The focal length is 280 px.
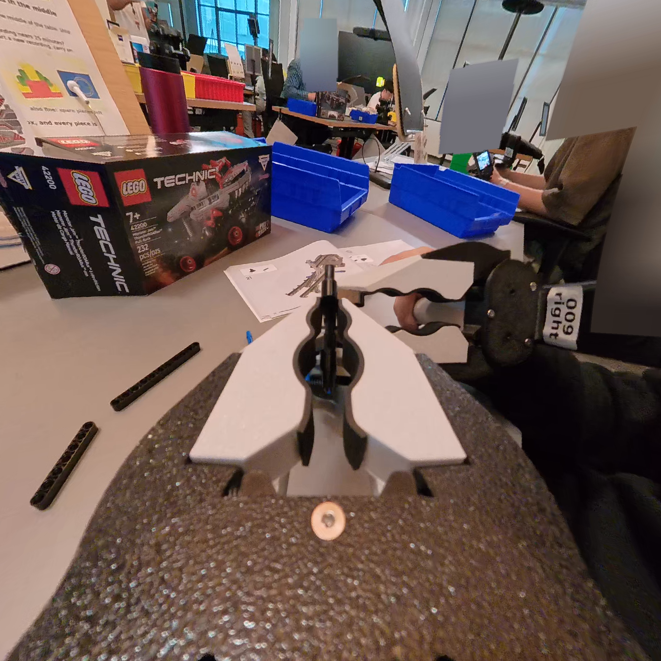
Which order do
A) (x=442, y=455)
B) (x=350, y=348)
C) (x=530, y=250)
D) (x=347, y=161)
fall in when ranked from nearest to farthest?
(x=442, y=455), (x=350, y=348), (x=347, y=161), (x=530, y=250)

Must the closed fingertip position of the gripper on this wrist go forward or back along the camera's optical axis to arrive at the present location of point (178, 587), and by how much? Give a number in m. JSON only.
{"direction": "back", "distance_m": 0.110}

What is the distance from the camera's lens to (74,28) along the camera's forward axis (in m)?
0.314

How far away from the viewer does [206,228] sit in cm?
37.2

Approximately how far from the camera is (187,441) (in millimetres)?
67

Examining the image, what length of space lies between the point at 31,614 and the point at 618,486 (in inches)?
14.98

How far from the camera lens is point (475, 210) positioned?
0.641m

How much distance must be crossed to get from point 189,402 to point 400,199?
0.859 meters

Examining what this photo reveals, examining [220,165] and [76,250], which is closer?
[76,250]

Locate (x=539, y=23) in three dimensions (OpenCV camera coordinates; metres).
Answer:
(3.467, -5.094, 4.597)

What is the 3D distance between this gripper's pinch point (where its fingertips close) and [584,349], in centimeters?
15.5

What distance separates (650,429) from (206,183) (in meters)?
0.525

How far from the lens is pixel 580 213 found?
83.0cm

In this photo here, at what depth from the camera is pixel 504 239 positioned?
75.6 cm

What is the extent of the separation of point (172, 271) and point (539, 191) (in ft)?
3.630

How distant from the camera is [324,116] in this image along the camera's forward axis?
2933mm

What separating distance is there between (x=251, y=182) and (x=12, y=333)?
1.083 ft

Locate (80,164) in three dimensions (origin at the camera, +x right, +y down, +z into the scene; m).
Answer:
(-0.215, -0.143, 0.238)

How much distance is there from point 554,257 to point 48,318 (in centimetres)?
128.8

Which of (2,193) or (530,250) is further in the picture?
(530,250)

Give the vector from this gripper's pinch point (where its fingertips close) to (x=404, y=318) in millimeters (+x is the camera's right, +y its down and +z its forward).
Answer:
(65, 4, 91)

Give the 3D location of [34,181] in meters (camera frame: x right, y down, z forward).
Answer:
(-0.255, -0.128, 0.239)

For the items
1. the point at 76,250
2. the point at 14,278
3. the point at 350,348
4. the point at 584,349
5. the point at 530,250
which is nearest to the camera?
the point at 350,348

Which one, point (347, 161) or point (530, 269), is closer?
point (530, 269)

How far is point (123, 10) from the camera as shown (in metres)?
3.532

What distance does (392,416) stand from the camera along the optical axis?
7.4 cm

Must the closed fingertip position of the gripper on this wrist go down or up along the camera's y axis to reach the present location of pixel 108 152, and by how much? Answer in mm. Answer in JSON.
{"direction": "up", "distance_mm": 155}
